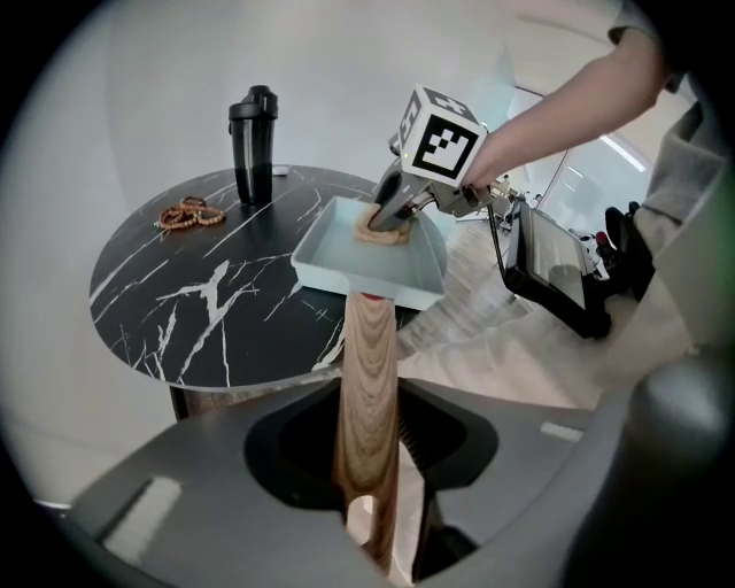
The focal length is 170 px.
how far away is the spot at pixel (333, 226) from the camera in this shot
=> roughly 11 inches
How far back from the lens is the spot at pixel (504, 315)?
=> roughly 50 inches
Distance between the spot at pixel (333, 226) and the spot at pixel (273, 383) please
=> roughly 10 inches
The spot at pixel (273, 383) or the spot at pixel (410, 208): which one is farther away from the camera?
=> the spot at pixel (410, 208)
Camera distance of the spot at pixel (343, 320)?
=> roughly 7 inches
